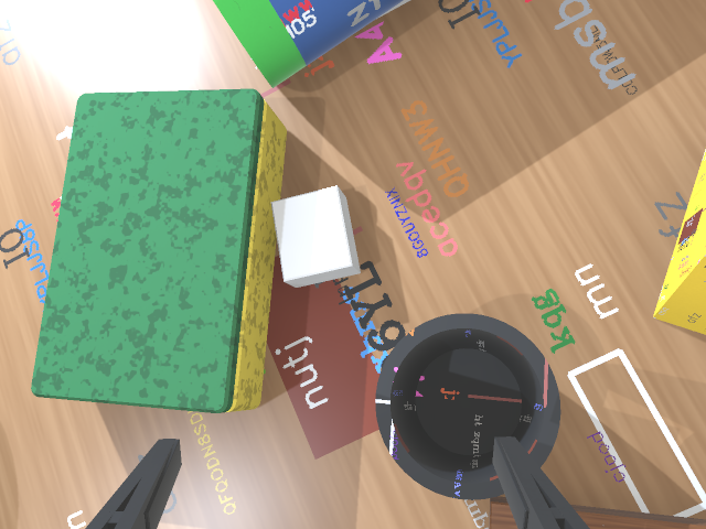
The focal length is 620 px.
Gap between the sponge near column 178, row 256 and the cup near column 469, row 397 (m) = 0.048 meters
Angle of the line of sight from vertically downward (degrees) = 16 deg
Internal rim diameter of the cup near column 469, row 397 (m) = 0.043 meters
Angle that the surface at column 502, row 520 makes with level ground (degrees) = 0 deg
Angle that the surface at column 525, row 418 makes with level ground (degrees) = 75 deg
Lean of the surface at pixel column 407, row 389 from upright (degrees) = 12 deg
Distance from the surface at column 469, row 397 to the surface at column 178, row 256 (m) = 0.108 meters
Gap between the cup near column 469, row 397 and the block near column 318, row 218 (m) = 0.034 meters
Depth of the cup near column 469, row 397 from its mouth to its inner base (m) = 0.031 meters
